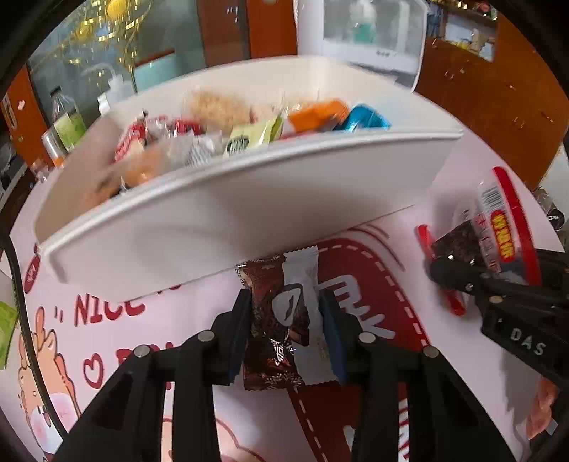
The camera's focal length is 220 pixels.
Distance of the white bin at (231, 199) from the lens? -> 9.1 cm
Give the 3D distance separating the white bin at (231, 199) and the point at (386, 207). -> 12.0 cm
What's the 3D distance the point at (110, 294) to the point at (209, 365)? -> 10.5 cm
